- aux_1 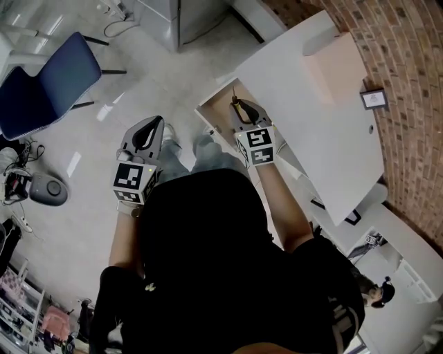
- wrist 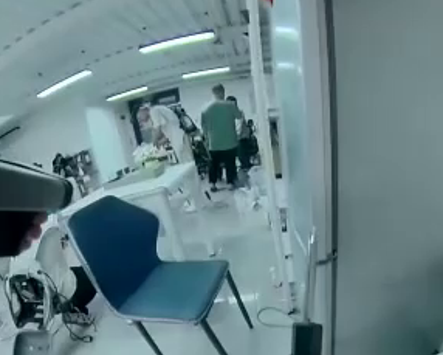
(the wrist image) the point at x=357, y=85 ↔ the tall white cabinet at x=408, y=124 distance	0.133 m
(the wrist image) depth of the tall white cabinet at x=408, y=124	0.383 m
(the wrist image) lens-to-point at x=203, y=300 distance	0.812 m
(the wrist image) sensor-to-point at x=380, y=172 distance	0.409 m
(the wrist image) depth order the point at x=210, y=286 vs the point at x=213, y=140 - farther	The point at x=213, y=140
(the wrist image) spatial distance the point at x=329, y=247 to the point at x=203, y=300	0.565 m
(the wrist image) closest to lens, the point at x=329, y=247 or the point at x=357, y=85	The point at x=357, y=85
